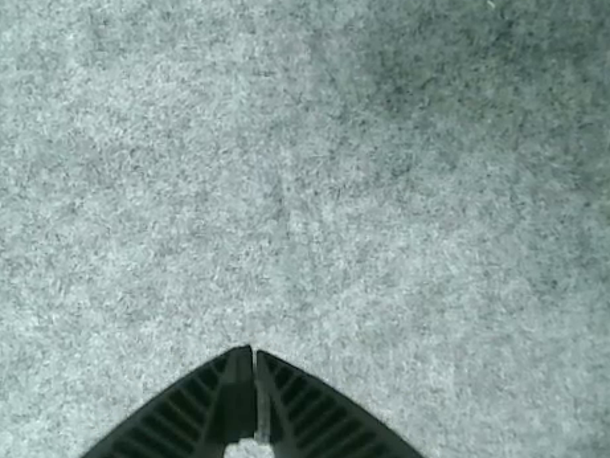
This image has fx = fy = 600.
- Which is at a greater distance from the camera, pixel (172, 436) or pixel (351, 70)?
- pixel (351, 70)
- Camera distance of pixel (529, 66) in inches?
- approximately 7.9 inches
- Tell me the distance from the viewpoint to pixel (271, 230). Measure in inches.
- approximately 8.6 inches
